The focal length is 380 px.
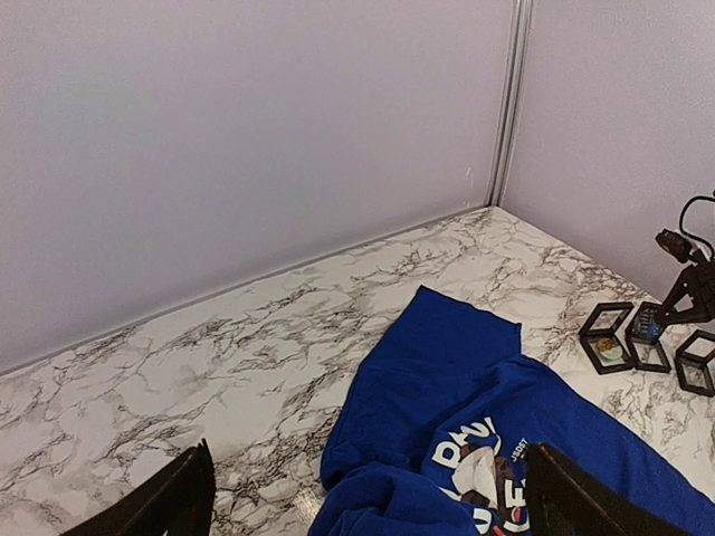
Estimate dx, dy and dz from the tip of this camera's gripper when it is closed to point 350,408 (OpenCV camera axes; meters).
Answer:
(-0.017, 0.093, 0.305)

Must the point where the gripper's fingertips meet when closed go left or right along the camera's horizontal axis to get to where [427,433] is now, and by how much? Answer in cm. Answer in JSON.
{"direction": "right", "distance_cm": 6.5}

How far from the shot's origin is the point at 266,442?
0.364 meters

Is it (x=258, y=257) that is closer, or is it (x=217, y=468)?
(x=217, y=468)

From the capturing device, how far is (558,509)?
7.2cm

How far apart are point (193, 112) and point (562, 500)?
53.3cm

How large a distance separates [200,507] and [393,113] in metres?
0.657

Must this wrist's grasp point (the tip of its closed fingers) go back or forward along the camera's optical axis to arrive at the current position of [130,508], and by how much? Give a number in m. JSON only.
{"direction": "back", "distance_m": 0.035}

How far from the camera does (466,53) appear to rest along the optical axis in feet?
2.123

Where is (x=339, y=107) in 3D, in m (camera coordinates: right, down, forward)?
(-0.042, -0.269, 0.563)

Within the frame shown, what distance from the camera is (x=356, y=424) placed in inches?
15.01

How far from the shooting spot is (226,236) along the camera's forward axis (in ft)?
1.838

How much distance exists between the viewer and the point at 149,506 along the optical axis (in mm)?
61

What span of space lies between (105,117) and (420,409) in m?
0.522

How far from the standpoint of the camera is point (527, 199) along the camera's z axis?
33.42 inches

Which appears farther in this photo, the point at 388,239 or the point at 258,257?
the point at 388,239

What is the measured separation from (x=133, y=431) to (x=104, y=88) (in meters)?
0.413

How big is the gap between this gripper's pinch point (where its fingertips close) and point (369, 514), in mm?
145

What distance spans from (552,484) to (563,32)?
85.8cm

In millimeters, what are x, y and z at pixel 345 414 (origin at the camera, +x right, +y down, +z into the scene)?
(-21, 152, 391)

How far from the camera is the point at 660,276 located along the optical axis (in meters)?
0.608

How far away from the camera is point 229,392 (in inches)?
16.34

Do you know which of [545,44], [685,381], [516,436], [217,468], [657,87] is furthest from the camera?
[545,44]

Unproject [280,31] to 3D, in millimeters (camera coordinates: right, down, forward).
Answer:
(-118, -341, 445)

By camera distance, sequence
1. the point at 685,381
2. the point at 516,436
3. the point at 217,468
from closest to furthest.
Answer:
the point at 217,468
the point at 516,436
the point at 685,381

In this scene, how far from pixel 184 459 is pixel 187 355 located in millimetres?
426

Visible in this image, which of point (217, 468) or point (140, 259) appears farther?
point (140, 259)
